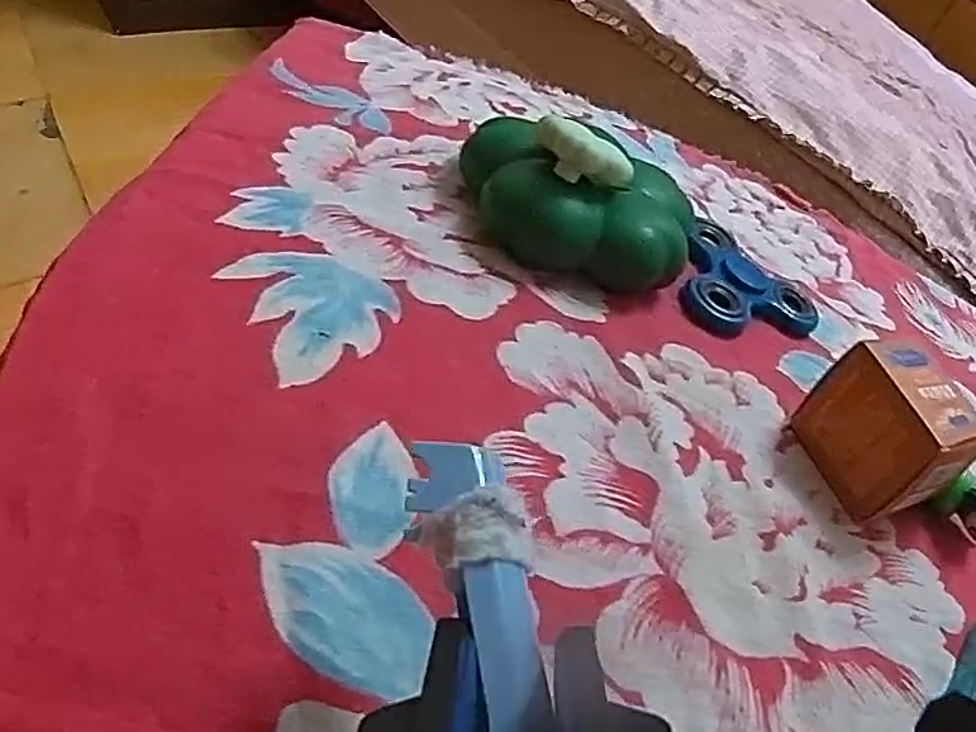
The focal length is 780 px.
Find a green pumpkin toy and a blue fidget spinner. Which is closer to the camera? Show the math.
Green pumpkin toy: pixel (558, 188), depth: about 25.9 cm
Blue fidget spinner: pixel (727, 290), depth: about 30.1 cm
Comparison: 25.9 < 30.1
Closer: green pumpkin toy
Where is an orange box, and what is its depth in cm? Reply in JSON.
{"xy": [889, 433], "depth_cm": 23.4}
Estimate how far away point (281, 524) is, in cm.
17.0
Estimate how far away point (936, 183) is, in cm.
83.3
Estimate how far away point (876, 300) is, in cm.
37.8
